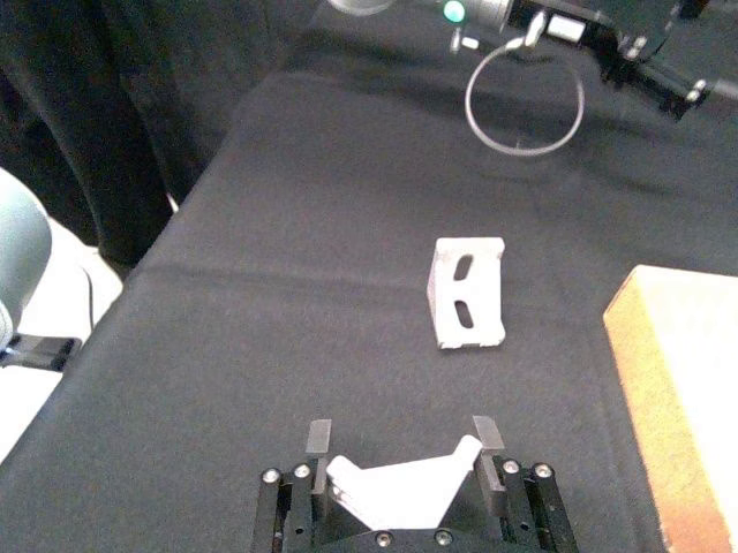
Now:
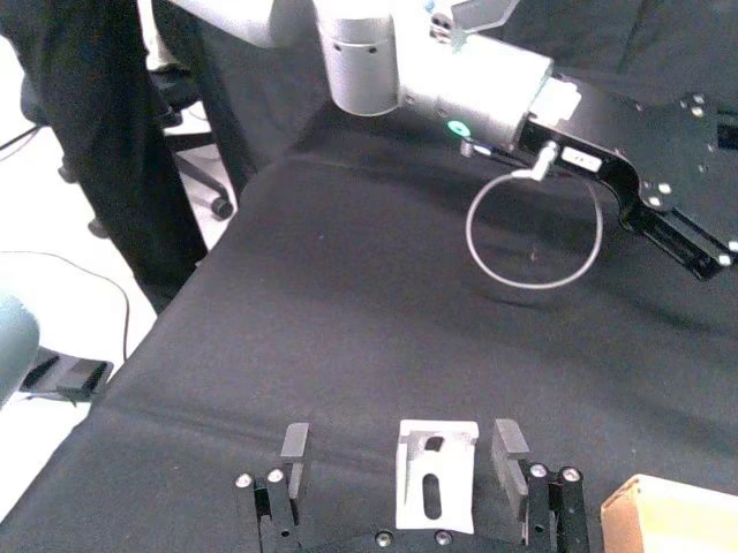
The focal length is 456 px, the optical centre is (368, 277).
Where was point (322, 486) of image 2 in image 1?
[361, 321]
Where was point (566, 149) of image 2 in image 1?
[554, 17]
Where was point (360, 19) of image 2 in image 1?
out of view
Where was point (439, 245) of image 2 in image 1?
[432, 140]
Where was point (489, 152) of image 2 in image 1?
[476, 44]
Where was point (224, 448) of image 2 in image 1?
[264, 300]
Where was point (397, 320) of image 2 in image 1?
[404, 197]
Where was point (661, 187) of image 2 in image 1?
[637, 41]
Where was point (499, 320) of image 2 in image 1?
[496, 193]
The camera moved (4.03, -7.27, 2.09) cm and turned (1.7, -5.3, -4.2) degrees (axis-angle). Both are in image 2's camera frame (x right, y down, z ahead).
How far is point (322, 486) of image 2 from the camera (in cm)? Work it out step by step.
Same point in image 1: (361, 321)
Lens distortion: small
Corrected for the turn = (361, 321) rotated by (-1.7, 5.3, 4.2) degrees = (400, 336)
Shift in y = 336 - 486 = -150 px
Pixels from centre = 336 - 277 = 59 px
Depth = (focal length * move down - pixels from centre * move ahead) / shift = (456 * (-7.27) - 59 * 2.09) / (-150) = (-3315.12 - 123.31) / (-150) = -3438.43 / (-150) = 22.9 cm
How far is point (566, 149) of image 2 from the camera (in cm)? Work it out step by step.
Same point in image 1: (554, 17)
Lens distortion: small
Corrected for the turn = (554, 17) rotated by (-1.7, 5.3, 4.2) degrees = (621, 40)
Shift in y = 40 - 149 = -109 px
Pixels from centre = 40 - 277 = -237 px
Depth = (focal length * move down - pixels from centre * move ahead) / shift = (456 * (-7.27) - (-237) * 2.09) / (-109) = (-3315.12 - (-495.33)) / (-109) = -2819.79 / (-109) = 25.9 cm
